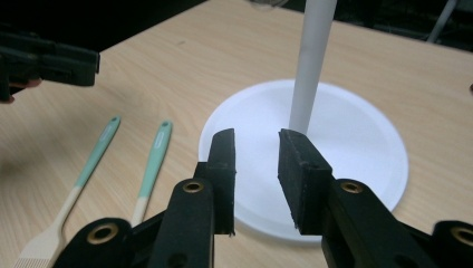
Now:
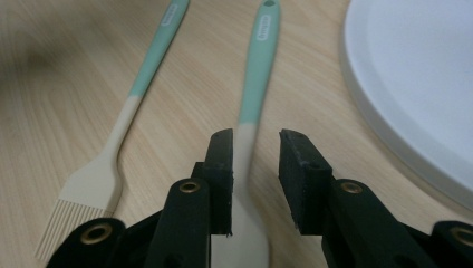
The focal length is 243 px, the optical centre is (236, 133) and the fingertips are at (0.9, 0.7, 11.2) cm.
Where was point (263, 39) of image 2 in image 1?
[158, 147]
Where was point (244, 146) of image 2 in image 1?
[139, 210]
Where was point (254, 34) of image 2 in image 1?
[154, 143]
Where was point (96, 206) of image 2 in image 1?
[44, 259]
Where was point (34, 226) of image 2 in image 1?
out of view
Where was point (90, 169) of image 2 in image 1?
[43, 236]
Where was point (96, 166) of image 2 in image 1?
[47, 234]
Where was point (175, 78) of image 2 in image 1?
[105, 173]
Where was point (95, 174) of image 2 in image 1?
[45, 239]
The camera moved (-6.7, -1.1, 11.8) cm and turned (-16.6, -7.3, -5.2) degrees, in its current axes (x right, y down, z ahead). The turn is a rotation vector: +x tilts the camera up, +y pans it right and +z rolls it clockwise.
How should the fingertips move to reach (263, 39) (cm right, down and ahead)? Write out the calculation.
Match in image 1: (158, 147)
Lens distortion: small
Corrected for the turn = (158, 147) rotated by (16.6, 7.3, 5.2) degrees = (192, 70)
Parallax in x = 192 - 263 = -71 px
Pixels from centre = 192 - 236 = -44 px
Depth = (focal length * move right - pixels from centre * move ahead) / parallax = (243 * (-6.7) - (-44) * 11.8) / (-71) = (-1628.1 - (-519.2)) / (-71) = -1108.9 / (-71) = 15.6 cm
Right of the camera = (x - centre x) * depth / focal length = (263 - 236) * 15.6 / 243 = 1.7 cm
Down from the camera = (y - centre y) * depth / focal length = (39 - 133) * 15.6 / 243 = -6.0 cm
From the fingertips = (right, down, depth) - fingertips = (1.7, -6.0, 15.6) - (0.9, 0.7, 11.2) = (0.8, -6.7, 4.4) cm
Is that point where the fingertips would close? no
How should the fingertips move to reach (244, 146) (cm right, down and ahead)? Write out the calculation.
Match in image 1: (139, 210)
Lens distortion: small
Corrected for the turn = (139, 210) rotated by (16.6, 7.3, 5.2) degrees = (174, 129)
Parallax in x = 174 - 244 = -70 px
Pixels from centre = 174 - 236 = -62 px
Depth = (focal length * move right - pixels from centre * move ahead) / parallax = (243 * (-6.7) - (-62) * 11.8) / (-70) = (-1628.1 - (-731.6)) / (-70) = -896.5 / (-70) = 12.8 cm
Right of the camera = (x - centre x) * depth / focal length = (244 - 236) * 12.8 / 243 = 0.4 cm
Down from the camera = (y - centre y) * depth / focal length = (146 - 133) * 12.8 / 243 = 0.7 cm
From the fingertips = (right, down, depth) - fingertips = (0.4, 0.7, 12.8) - (0.9, 0.7, 11.2) = (-0.5, 0.0, 1.6) cm
Is that point where the fingertips would close? maybe
